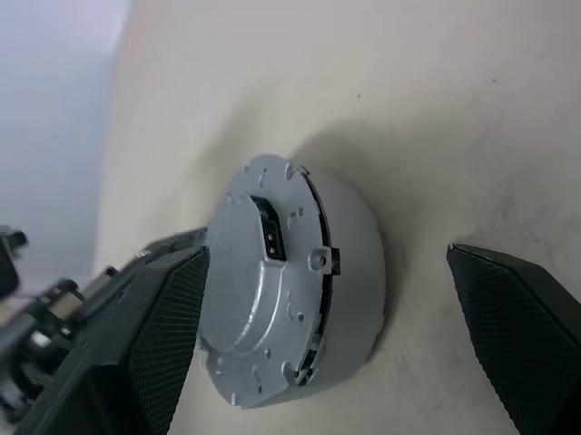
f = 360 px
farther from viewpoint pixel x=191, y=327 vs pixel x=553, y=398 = pixel x=191, y=327
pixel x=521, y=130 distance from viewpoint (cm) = 9
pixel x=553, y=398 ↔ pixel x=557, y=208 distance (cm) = 4
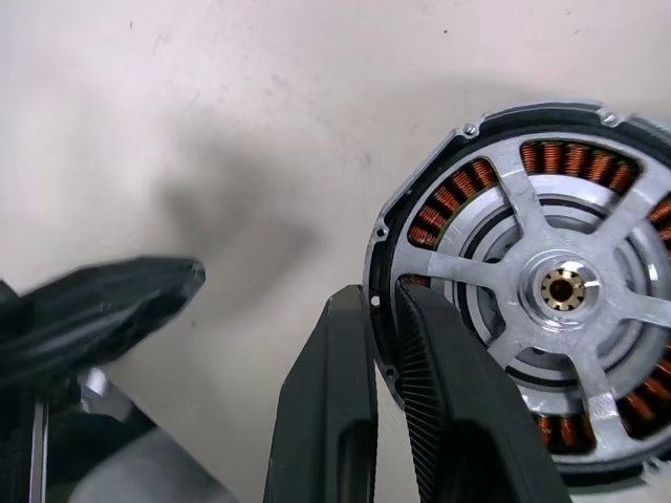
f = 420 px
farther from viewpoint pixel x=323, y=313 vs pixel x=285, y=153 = pixel x=285, y=153
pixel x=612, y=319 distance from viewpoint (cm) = 8
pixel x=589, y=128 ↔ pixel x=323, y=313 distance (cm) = 7
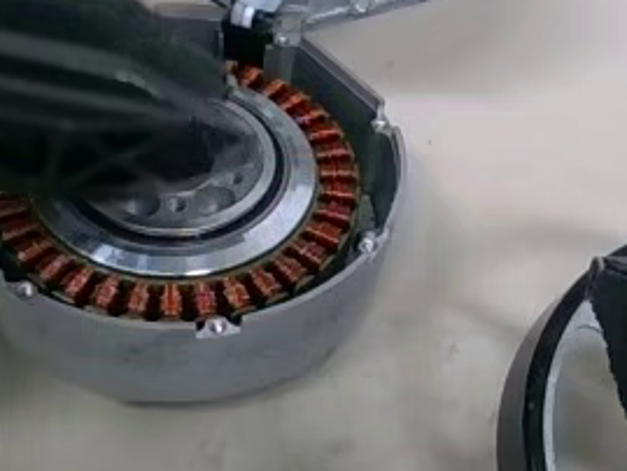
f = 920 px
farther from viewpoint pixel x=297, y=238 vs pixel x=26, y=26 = pixel x=297, y=238
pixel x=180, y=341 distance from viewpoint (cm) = 15
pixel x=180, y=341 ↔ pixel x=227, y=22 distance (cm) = 9
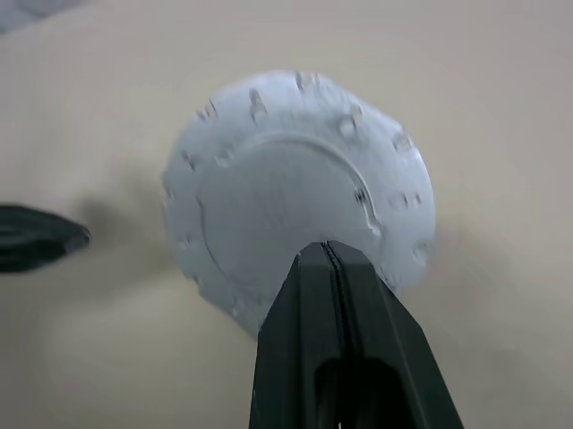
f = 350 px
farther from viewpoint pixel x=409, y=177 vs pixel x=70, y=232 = pixel x=70, y=232
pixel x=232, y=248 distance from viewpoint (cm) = 11
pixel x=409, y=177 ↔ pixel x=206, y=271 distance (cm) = 7
